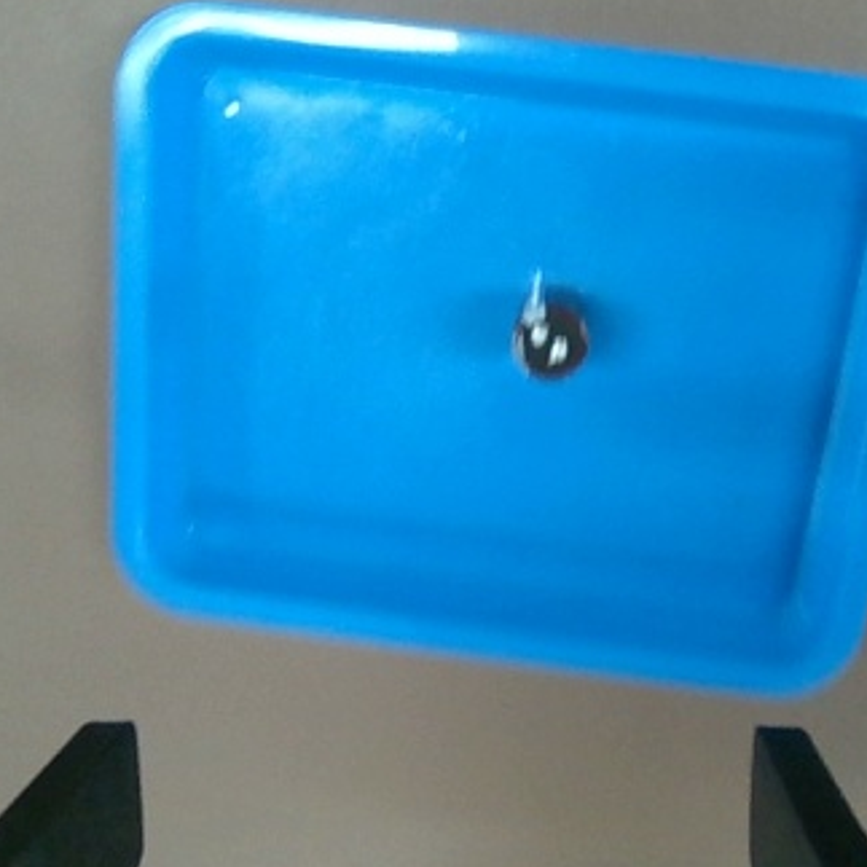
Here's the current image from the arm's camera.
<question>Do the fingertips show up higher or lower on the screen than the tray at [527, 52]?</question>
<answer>lower</answer>
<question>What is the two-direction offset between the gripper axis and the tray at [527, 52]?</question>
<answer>right 1.6 centimeters, then up 17.0 centimeters</answer>
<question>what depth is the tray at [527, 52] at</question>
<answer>39.5 centimeters</answer>
